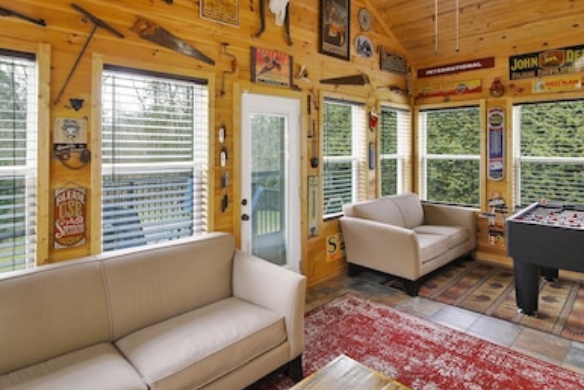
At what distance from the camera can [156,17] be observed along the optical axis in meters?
2.59

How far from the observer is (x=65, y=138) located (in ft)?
7.40

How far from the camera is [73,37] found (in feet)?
7.24

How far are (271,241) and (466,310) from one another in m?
1.91

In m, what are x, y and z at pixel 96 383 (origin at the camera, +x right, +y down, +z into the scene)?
(-0.90, 0.84, 1.74)

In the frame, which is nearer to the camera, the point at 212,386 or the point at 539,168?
the point at 212,386

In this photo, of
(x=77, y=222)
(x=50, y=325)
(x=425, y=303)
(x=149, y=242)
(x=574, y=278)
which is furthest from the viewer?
(x=574, y=278)

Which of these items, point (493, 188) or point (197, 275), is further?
point (493, 188)

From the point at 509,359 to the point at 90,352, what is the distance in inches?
109

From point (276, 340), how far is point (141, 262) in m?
0.98

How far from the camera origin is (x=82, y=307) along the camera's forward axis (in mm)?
2072

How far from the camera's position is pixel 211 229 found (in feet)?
10.2

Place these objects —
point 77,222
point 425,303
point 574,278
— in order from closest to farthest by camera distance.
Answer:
1. point 77,222
2. point 425,303
3. point 574,278

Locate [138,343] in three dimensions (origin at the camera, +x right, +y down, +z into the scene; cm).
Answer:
(-86, 81, 210)

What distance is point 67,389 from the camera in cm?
169

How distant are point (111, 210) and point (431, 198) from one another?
14.9 feet

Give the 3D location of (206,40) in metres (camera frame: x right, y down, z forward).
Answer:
(-0.74, -1.34, 2.92)

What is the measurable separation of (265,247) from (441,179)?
3.12 metres

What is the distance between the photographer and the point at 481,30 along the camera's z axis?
4532mm

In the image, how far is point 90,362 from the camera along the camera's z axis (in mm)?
1904

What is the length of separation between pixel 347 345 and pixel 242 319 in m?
1.02

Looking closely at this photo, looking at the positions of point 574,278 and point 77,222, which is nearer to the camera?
point 77,222

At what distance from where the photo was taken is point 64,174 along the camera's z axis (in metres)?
2.30
